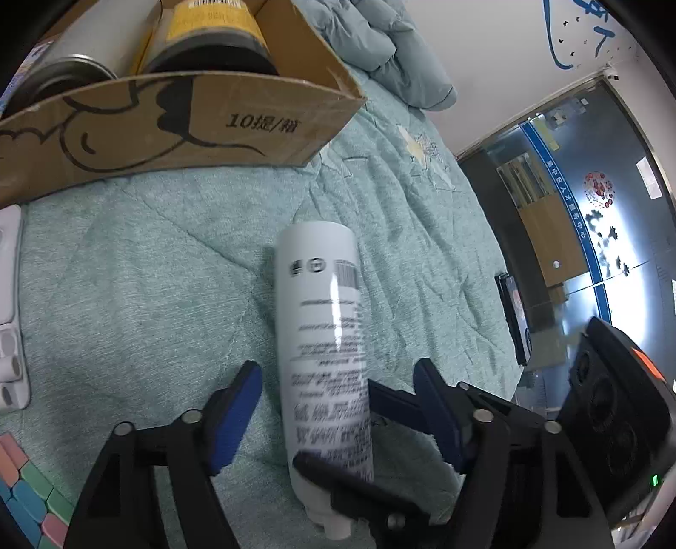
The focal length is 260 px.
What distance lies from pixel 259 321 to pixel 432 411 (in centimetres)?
10.4

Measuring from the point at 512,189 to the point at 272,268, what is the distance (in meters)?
2.567

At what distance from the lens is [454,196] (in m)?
0.407

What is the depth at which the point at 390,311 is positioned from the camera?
20.8 centimetres

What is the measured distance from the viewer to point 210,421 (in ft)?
0.224

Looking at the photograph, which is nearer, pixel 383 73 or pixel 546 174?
pixel 383 73

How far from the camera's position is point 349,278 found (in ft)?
0.440

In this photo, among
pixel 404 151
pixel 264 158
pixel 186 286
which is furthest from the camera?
pixel 404 151

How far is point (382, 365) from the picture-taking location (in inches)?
7.18

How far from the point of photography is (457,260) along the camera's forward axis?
316 millimetres

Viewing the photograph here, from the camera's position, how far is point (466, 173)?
7.351ft

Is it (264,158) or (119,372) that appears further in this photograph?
(264,158)

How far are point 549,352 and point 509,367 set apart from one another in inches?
95.69

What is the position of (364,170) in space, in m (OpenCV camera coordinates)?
(0.028, -0.109, 0.258)

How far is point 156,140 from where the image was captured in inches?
4.29

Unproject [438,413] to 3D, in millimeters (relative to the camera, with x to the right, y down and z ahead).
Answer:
(37, 50, 80)

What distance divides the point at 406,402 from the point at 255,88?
176mm

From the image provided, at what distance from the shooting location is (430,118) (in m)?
1.506

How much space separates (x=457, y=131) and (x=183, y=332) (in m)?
2.311

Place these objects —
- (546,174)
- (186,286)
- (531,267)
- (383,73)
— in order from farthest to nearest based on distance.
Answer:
(531,267) > (546,174) > (383,73) > (186,286)

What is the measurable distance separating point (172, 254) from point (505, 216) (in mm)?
2605

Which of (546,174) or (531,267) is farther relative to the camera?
(531,267)

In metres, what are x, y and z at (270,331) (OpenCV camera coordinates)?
(-0.040, 0.033, 0.147)
